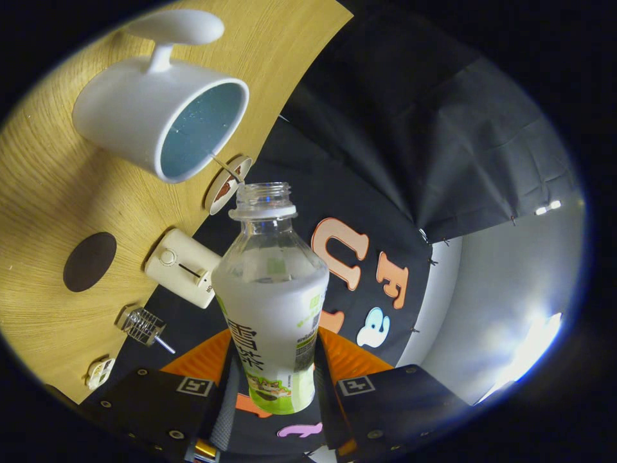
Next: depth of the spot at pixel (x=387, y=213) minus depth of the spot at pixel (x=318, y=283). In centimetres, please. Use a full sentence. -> The depth of the spot at pixel (x=387, y=213) exceeds that of the spot at pixel (x=318, y=283) by 107.5 cm.
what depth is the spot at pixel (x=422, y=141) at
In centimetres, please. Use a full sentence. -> The spot at pixel (x=422, y=141) has a depth from the camera of 83.8 cm.
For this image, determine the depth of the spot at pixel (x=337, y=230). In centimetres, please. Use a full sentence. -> The spot at pixel (x=337, y=230) appears at a camera distance of 91.2 cm.
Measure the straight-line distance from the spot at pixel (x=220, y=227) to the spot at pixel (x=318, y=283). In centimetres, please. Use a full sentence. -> Taking depth into account, the spot at pixel (x=220, y=227) and the spot at pixel (x=318, y=283) are 63.9 cm apart.
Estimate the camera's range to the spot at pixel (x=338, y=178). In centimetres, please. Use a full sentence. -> The spot at pixel (x=338, y=178) appears at a camera distance of 101.8 cm.
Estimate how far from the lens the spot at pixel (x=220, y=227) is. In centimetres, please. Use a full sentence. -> Along the camera's viewing axis, the spot at pixel (x=220, y=227) is 65.3 cm out.
